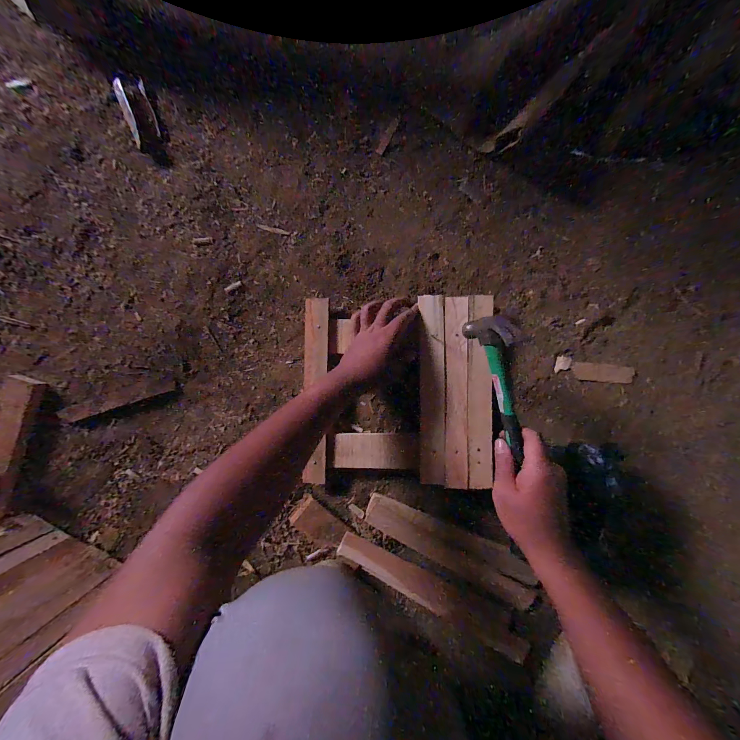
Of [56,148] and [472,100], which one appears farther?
[56,148]

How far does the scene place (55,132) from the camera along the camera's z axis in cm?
51.6

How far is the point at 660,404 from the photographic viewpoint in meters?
0.469

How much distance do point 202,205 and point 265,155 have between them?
0.429ft

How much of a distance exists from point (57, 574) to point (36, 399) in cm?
25.6

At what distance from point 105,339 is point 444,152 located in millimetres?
609

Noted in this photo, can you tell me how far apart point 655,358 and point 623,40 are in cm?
40.7

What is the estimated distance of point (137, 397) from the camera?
51.6 cm

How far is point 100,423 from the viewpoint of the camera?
508mm

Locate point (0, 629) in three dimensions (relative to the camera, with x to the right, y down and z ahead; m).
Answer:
(-0.451, 0.316, 0.386)

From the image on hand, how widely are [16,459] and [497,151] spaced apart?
874 millimetres

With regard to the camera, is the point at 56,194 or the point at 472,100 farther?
the point at 56,194

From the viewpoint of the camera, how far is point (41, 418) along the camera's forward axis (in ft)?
1.612

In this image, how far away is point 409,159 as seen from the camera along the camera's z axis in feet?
1.608

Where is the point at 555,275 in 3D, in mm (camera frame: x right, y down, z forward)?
(293, -150, 500)

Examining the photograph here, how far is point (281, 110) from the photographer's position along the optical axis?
49.1 centimetres

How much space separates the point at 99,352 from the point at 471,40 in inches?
27.71

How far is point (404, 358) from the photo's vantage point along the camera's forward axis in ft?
1.652

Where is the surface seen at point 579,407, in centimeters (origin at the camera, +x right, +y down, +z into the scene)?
(32.4, 5.8, 48.8)

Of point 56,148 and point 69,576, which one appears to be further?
point 56,148

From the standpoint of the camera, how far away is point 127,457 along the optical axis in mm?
511
